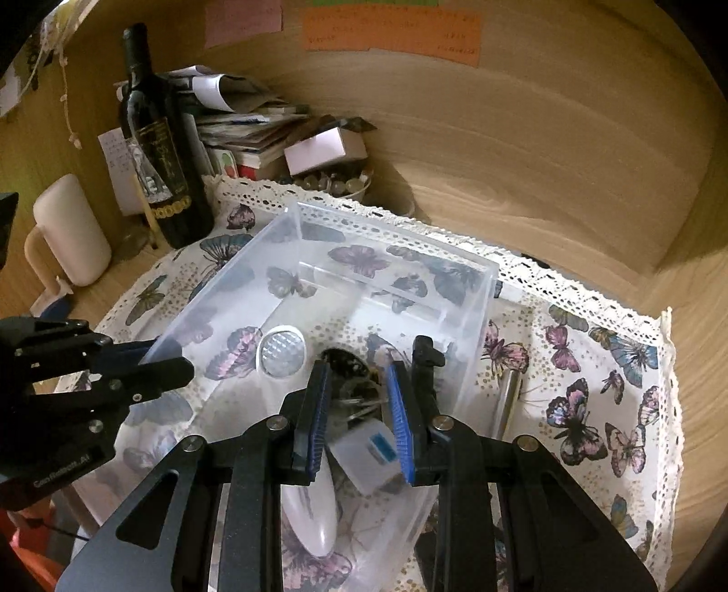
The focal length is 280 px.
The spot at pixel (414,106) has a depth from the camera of 0.25 meters.
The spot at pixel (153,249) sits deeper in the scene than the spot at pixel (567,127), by 0.12 meters.
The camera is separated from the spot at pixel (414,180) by 0.32 meters.
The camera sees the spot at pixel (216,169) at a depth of 0.28 meters.
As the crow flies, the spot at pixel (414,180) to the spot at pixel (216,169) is 0.25 meters.
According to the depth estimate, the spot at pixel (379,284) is 0.25 meters from the camera.
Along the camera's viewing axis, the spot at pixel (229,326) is 0.22 meters out.
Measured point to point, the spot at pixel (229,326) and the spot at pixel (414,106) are 0.29 meters apart.
